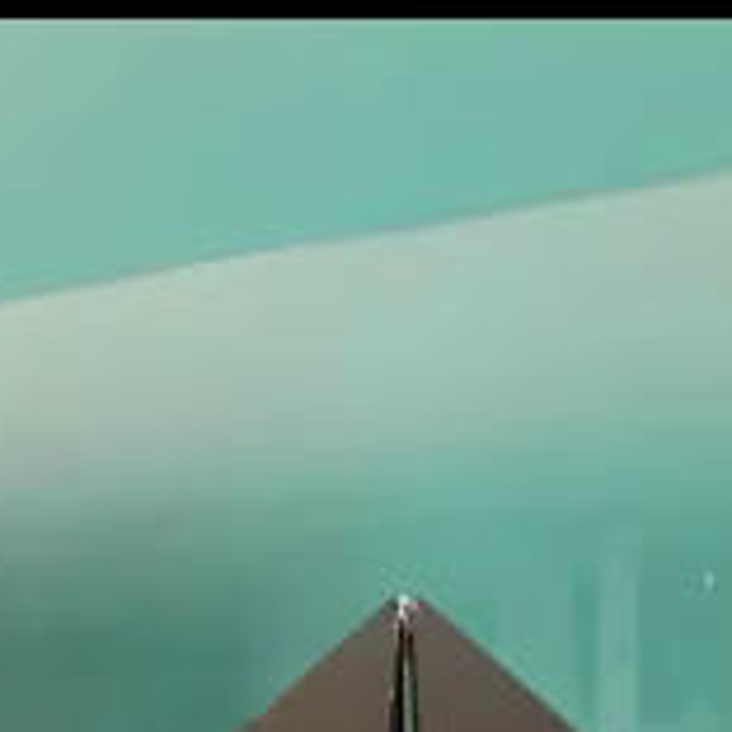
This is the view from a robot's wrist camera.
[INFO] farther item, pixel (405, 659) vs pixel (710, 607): Pixel (710, 607).
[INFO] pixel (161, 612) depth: 600 mm.
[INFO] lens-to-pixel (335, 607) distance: 574 mm.
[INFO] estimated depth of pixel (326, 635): 565 mm.
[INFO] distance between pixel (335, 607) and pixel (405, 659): 443 mm.
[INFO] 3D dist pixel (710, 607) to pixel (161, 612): 297 mm.
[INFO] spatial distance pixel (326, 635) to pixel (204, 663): 71 mm.
